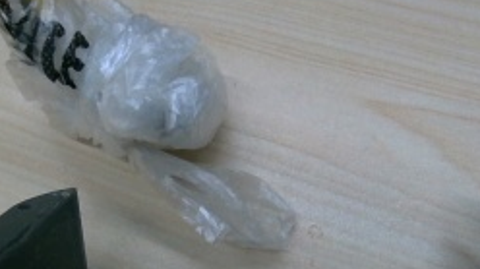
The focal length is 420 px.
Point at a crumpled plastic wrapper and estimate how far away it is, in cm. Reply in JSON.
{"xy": [130, 80], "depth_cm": 8.6}
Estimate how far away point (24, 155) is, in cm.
11.2
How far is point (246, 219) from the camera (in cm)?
9.5
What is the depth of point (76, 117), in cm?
9.5
